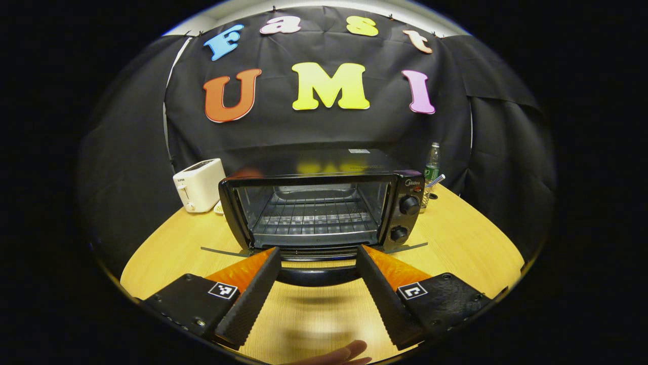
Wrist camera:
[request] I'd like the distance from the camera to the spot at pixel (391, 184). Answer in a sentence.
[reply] It's 221mm away.
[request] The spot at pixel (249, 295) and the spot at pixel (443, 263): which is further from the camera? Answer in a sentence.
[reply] The spot at pixel (443, 263), it's more distant.
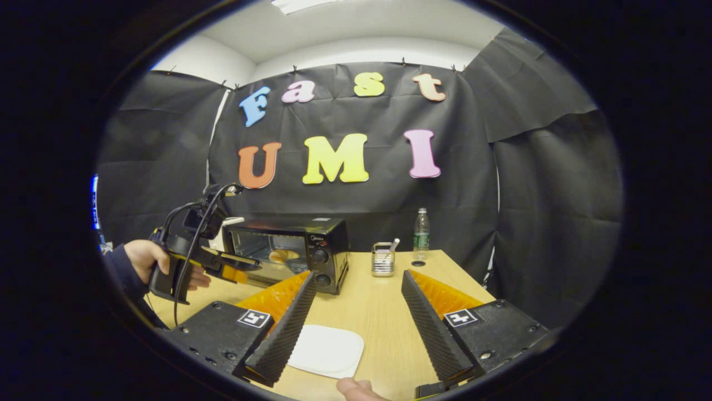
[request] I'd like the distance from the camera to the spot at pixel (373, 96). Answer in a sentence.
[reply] It's 890mm away.
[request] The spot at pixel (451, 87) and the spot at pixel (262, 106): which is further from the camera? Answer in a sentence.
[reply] The spot at pixel (262, 106), it's more distant.
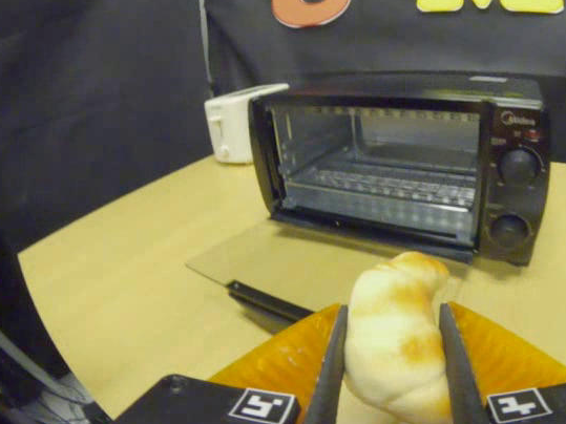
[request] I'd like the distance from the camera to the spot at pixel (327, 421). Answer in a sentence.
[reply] It's 79mm away.
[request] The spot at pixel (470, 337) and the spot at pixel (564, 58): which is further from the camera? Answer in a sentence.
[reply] The spot at pixel (564, 58), it's more distant.
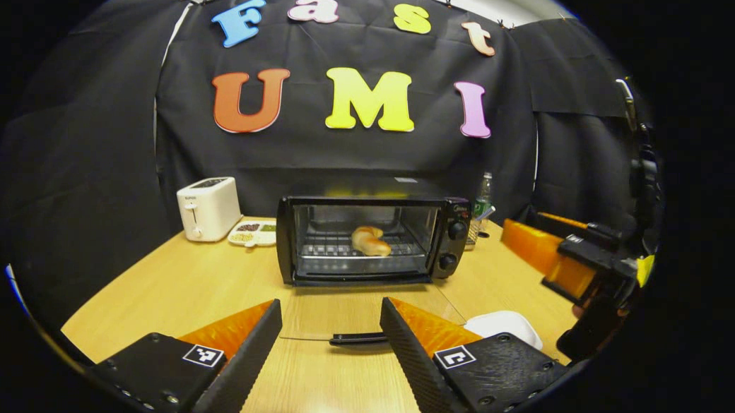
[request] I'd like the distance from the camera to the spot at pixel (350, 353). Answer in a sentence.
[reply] It's 238mm away.
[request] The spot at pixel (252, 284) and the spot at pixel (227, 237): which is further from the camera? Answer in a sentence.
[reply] The spot at pixel (227, 237), it's more distant.
